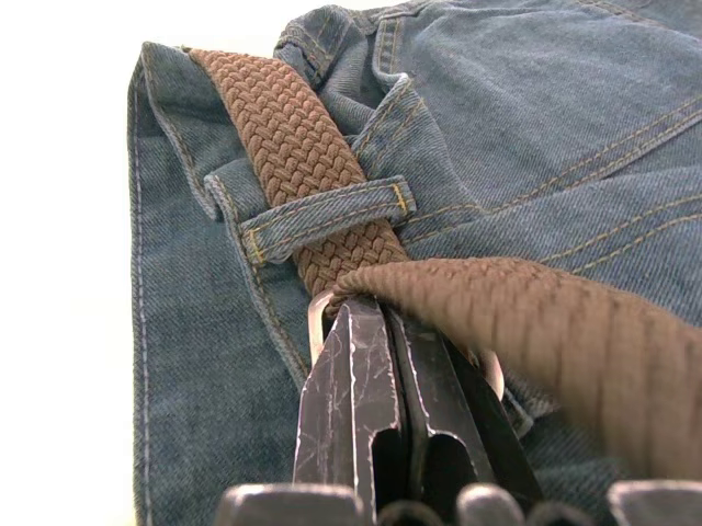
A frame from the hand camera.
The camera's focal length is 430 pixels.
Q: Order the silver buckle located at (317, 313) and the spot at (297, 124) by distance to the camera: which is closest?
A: The silver buckle located at (317, 313)
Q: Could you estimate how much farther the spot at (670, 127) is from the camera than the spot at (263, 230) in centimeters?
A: 5.3 centimeters
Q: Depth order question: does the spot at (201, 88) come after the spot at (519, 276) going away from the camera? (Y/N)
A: Y
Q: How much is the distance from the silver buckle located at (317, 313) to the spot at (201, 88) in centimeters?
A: 9.7 centimeters
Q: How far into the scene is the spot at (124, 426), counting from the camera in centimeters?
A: 10.9 centimeters
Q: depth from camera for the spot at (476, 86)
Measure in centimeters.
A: 18.3 centimeters
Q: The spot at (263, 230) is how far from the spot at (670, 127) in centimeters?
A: 16.3 centimeters
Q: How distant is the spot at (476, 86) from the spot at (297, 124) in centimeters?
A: 9.4 centimeters
